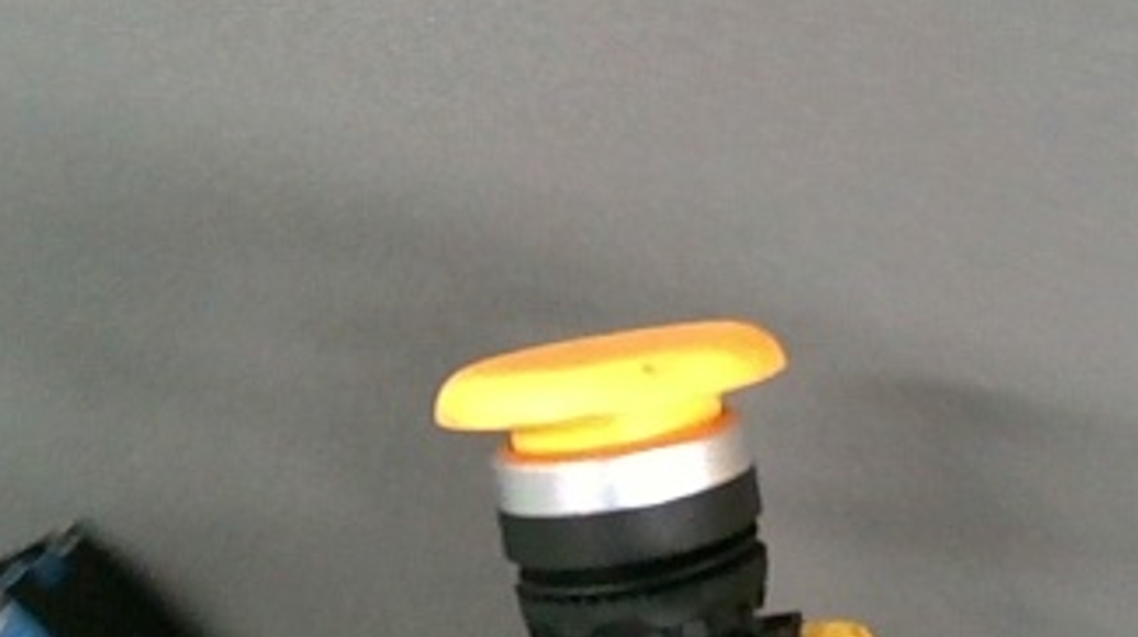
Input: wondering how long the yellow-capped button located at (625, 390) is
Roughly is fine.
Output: 38 mm.
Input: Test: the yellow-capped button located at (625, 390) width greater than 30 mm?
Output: No.
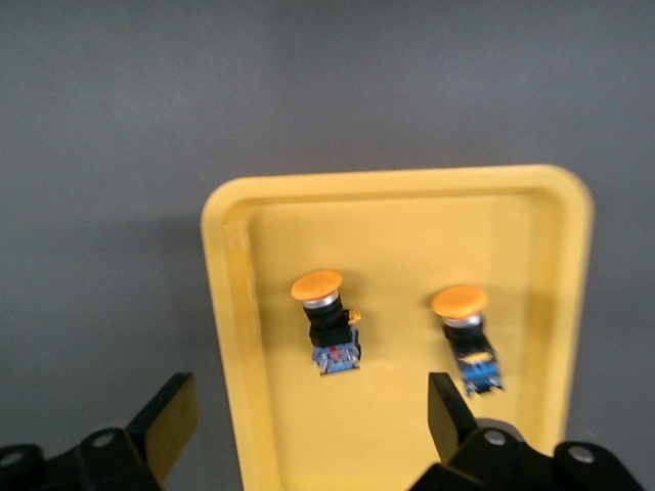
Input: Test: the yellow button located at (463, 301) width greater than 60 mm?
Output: No.
